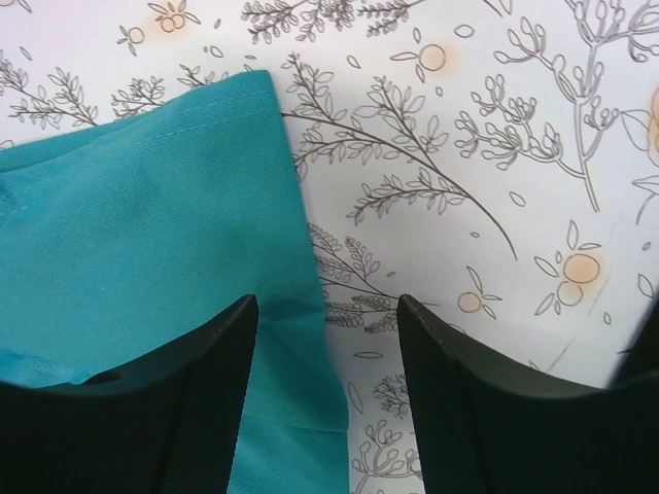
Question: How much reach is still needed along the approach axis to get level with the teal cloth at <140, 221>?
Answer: 0.025m or so.

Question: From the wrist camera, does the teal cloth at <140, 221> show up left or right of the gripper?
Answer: left

